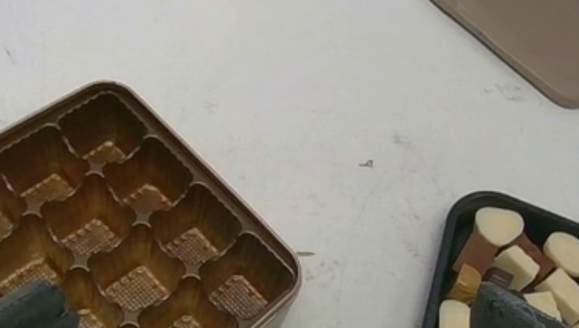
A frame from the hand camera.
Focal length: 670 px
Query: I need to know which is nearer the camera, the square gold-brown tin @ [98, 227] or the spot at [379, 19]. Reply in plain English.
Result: Weighing the square gold-brown tin @ [98, 227] against the spot at [379, 19] for camera distance, the nearer is the square gold-brown tin @ [98, 227].
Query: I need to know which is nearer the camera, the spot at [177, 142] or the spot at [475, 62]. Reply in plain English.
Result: Weighing the spot at [177, 142] against the spot at [475, 62] for camera distance, the nearer is the spot at [177, 142].
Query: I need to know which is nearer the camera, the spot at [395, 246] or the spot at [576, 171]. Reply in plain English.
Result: Weighing the spot at [395, 246] against the spot at [576, 171] for camera distance, the nearer is the spot at [395, 246].
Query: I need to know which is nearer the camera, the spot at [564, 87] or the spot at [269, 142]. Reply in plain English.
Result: Weighing the spot at [564, 87] against the spot at [269, 142] for camera distance, the nearer is the spot at [269, 142].
